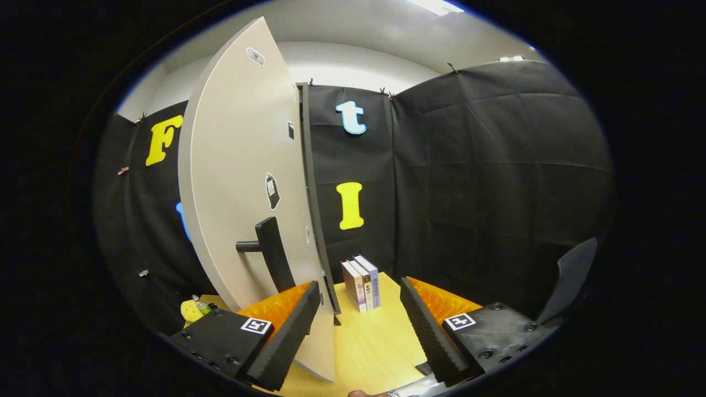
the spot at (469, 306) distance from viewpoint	75 millimeters.
